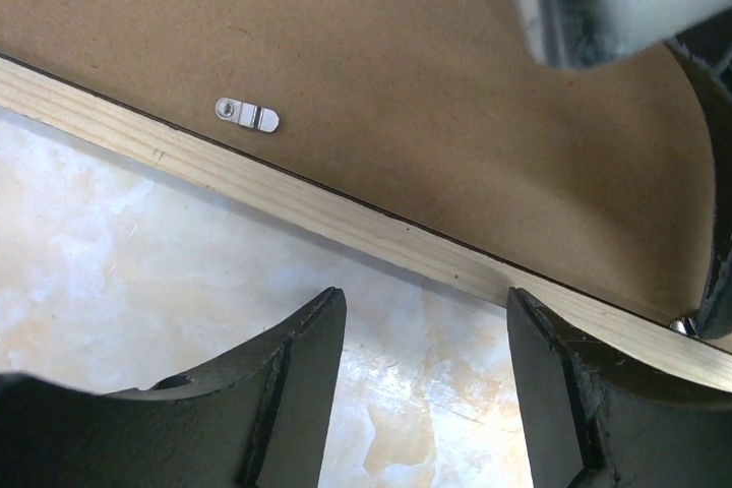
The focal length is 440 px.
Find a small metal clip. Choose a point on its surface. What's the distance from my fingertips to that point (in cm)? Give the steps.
Where the fingertips would meet: at (425, 301), depth: about 14.9 cm
Small metal clip: at (251, 116), depth: about 15.0 cm
Ahead = object depth - fingertip depth = 15.0 - 14.9 = 0.1 cm
Right of the fingertips: about -6.0 cm
Down from the fingertips: about -6.3 cm
Distance = sqrt(ahead^2 + right^2 + down^2) = sqrt(0.1^2 + (-6.0)^2 + (-6.3)^2) = 8.7 cm
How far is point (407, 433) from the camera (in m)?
0.18
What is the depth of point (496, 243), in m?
0.16
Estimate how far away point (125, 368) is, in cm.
17.4
